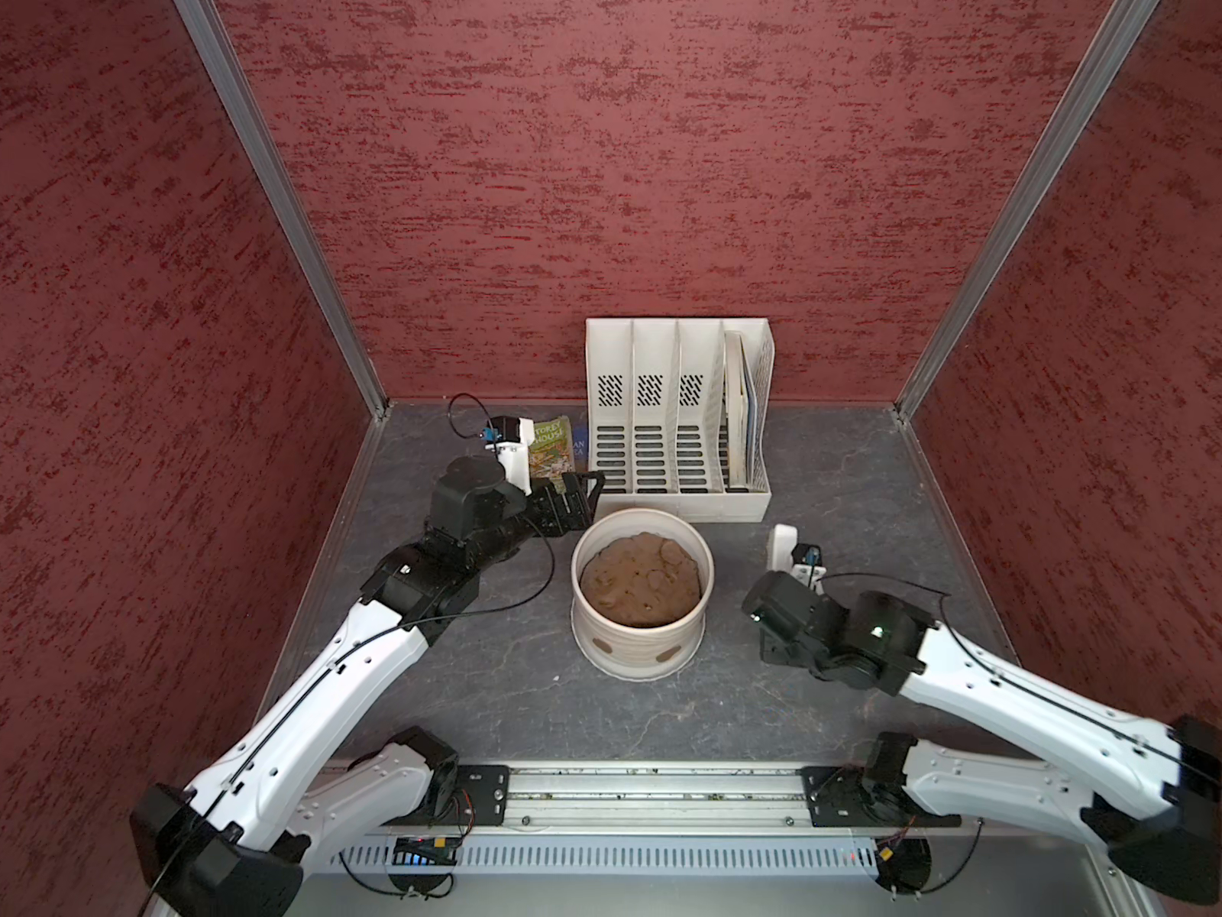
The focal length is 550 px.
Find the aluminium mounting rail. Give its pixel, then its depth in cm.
(560, 802), 76.2 cm
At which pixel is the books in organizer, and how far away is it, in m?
(741, 403), 0.918 m
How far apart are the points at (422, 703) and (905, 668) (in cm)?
68.1
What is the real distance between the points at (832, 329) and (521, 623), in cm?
82.3
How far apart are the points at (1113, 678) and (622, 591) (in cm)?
68.1
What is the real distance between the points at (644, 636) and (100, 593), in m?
0.622
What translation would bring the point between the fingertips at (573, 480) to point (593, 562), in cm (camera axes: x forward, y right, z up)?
15.6, 1.8, -13.8
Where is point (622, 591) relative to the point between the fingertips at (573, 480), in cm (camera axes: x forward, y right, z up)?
10.6, 6.4, -17.1
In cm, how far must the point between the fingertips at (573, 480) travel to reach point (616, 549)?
21.4
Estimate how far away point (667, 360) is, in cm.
104.9
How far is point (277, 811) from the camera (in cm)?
40.3
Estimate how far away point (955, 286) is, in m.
1.044
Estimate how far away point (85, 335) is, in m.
0.583
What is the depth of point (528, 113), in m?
0.813
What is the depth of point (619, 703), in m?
0.839
